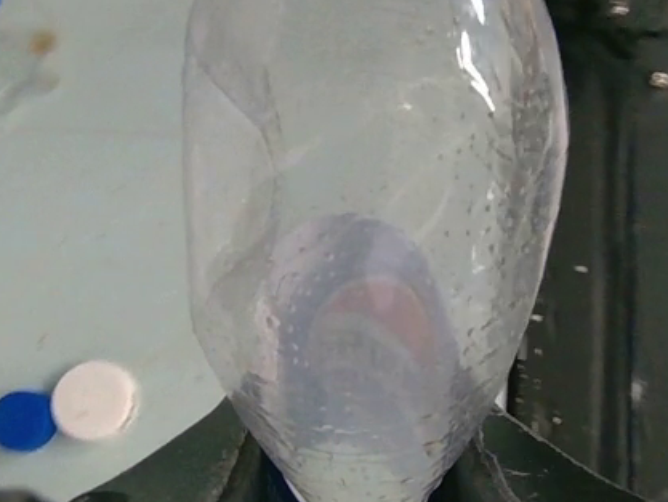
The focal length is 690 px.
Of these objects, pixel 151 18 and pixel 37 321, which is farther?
pixel 151 18

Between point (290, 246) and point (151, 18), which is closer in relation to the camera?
point (290, 246)

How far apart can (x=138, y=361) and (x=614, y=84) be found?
31.4cm

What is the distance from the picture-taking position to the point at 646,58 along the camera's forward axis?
41.0 centimetres

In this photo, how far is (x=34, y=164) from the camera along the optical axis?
0.394 m

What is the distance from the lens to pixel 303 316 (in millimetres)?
77

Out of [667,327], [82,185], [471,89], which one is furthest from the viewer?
[82,185]

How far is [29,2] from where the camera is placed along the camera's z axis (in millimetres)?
427

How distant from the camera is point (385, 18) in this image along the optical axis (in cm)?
7.3

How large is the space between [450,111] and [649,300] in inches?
13.11

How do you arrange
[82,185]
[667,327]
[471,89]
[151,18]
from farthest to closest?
[151,18], [82,185], [667,327], [471,89]

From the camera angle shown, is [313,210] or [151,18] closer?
[313,210]

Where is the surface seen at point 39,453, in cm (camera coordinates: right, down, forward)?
(-14.6, 10.1, 34.6)

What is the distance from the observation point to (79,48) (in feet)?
1.368

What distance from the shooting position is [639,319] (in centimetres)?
36.0

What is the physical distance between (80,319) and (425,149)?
1.077 ft

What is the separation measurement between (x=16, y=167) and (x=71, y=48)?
0.079m

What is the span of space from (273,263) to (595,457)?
31.5cm

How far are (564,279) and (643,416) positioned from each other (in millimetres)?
82

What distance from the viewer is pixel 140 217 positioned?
1.262ft

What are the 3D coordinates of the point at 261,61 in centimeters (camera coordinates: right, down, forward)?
(-0.8, -2.0, 7.6)

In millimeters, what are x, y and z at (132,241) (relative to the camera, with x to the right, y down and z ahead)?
(-108, -5, 380)

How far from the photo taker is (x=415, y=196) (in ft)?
0.247
